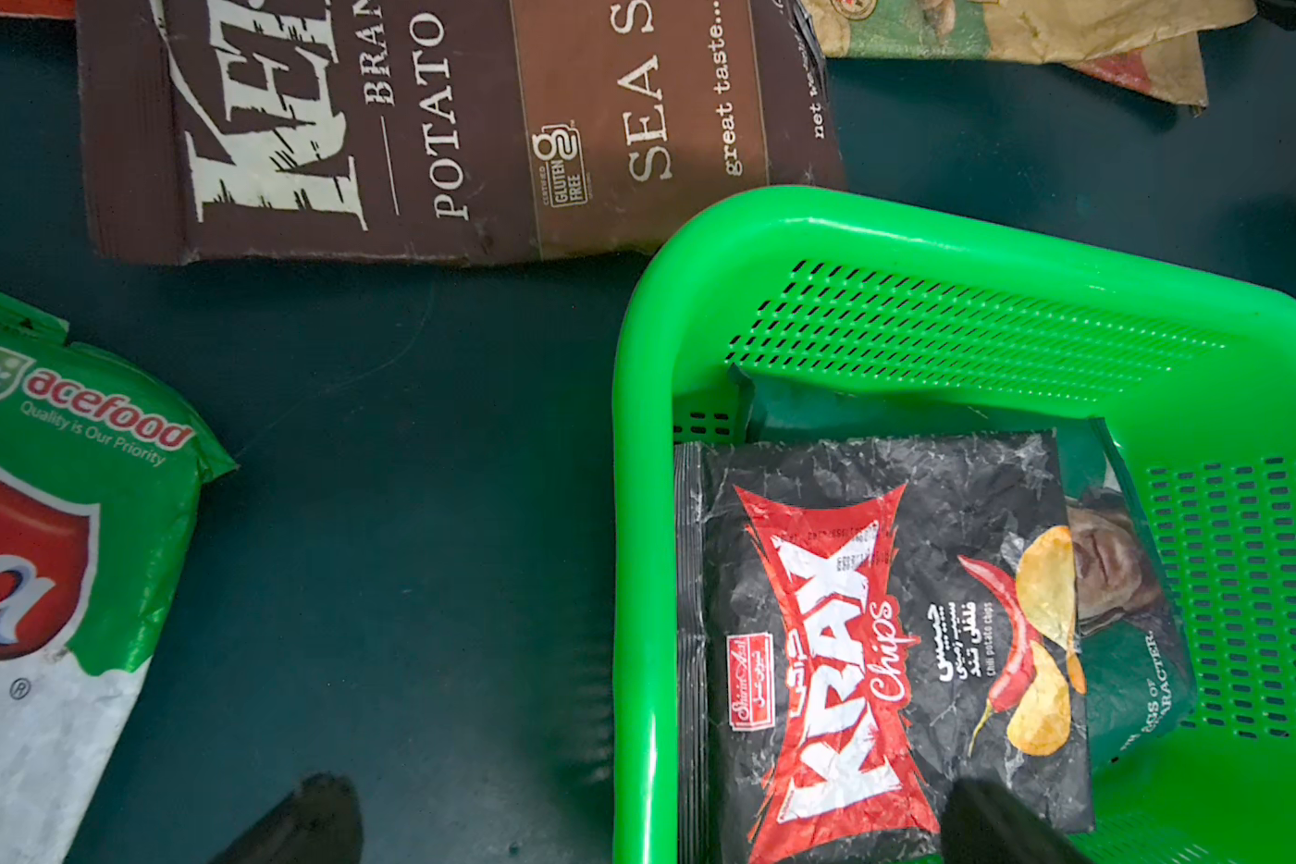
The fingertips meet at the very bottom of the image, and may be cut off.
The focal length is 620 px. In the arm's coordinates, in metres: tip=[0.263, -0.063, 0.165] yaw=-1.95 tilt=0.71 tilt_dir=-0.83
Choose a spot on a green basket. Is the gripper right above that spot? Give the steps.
Green basket: pixel (1263, 833)
Going straight down, the gripper lands at: (509, 671)
Error right in the image ≈ 0.341 m
Error up in the image ≈ -0.080 m
Image right, in the arm's axes = (cos(yaw), sin(yaw)) = (cos(-1.95), sin(-1.95)) = (-0.370, -0.929)
Image up, in the arm's axes = (-sin(yaw), cos(yaw)) = (0.929, -0.370)
Move = error right × image right + error up × image up = 0.341 × (-0.370, -0.929) + (-0.080) × (0.929, -0.370) = (-0.200, -0.287) m
Goal = tip + move = (0.263, -0.063) + (-0.200, -0.287) = (0.063, -0.350) m
Distance to move = √((-0.200)² + (-0.287)²) = 0.350 m
Lined up (within 0.02 m)? 0.350 ≥ 0.02, so no
